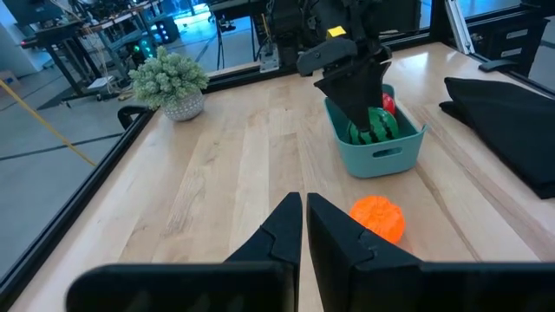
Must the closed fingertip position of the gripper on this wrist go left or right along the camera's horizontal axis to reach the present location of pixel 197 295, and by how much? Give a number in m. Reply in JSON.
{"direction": "left", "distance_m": 0.021}

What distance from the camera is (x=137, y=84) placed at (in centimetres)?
56.3

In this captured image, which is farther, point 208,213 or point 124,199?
point 124,199

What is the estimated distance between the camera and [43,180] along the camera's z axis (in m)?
2.455

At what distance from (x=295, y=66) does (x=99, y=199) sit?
0.512m

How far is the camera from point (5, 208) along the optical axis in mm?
2217

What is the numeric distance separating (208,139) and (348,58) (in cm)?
32.7

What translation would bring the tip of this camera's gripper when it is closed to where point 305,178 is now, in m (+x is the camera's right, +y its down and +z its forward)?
(0.025, 0.009, 0.271)

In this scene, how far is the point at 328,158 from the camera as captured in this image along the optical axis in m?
0.407

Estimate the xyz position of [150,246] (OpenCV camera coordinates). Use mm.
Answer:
(-160, 109, 345)

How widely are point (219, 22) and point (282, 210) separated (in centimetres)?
126.2

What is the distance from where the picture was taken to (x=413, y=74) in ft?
1.846

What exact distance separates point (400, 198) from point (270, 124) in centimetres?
28.0

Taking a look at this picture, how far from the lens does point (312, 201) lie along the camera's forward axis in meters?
0.097

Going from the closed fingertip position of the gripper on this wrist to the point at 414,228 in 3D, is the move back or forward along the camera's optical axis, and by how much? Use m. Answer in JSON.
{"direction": "forward", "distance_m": 0.173}

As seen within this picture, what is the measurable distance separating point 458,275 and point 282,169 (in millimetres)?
375

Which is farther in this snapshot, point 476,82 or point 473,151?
point 476,82

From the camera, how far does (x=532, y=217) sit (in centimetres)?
26.3

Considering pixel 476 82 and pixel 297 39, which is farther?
pixel 297 39

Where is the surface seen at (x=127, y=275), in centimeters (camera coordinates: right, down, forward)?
(-1.9, 1.5, 3.5)

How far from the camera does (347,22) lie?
0.312m

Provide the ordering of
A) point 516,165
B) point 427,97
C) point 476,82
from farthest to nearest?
point 427,97 > point 476,82 > point 516,165

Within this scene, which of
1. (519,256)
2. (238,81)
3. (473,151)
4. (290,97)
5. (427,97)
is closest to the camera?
(519,256)

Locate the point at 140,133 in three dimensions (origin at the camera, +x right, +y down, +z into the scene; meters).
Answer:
(-0.315, -0.057, 0.630)

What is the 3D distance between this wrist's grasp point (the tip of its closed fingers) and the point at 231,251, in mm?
227

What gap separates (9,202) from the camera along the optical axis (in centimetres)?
229.5

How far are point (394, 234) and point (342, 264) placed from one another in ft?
0.699
